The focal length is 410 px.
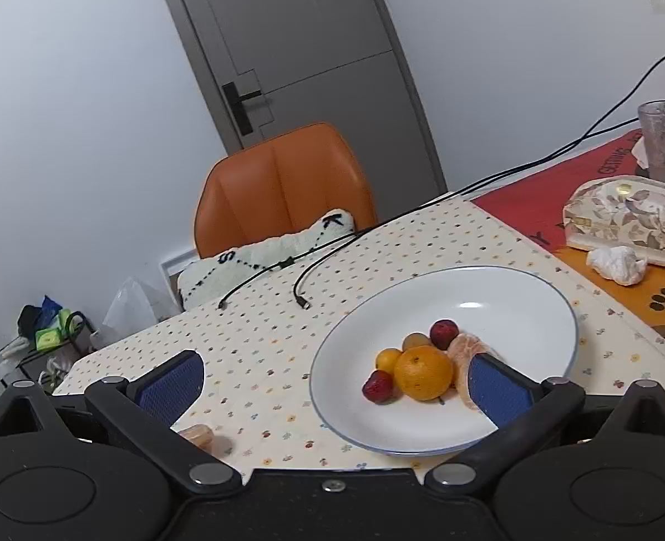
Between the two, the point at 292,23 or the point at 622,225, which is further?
the point at 292,23

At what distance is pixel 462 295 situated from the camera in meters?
0.363

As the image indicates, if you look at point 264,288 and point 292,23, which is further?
point 292,23

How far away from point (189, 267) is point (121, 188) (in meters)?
0.930

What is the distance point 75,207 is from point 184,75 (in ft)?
2.548

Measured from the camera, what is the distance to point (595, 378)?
0.809ft

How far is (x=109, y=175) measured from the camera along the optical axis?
161.9 centimetres

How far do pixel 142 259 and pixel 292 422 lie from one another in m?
1.682

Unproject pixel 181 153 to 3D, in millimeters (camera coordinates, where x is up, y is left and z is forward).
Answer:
(499, 653, 1655)

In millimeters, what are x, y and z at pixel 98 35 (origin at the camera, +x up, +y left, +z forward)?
(1011, 1023, 1378)

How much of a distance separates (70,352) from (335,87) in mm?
1708

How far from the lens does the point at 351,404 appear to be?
1.012 feet

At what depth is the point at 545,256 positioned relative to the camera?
0.396 m

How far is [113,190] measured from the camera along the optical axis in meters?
1.644

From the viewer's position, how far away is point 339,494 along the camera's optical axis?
5.5cm

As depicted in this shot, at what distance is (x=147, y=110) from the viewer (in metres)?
1.557

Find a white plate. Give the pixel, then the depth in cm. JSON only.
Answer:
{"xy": [515, 289], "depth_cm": 32.7}

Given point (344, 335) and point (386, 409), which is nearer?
point (386, 409)
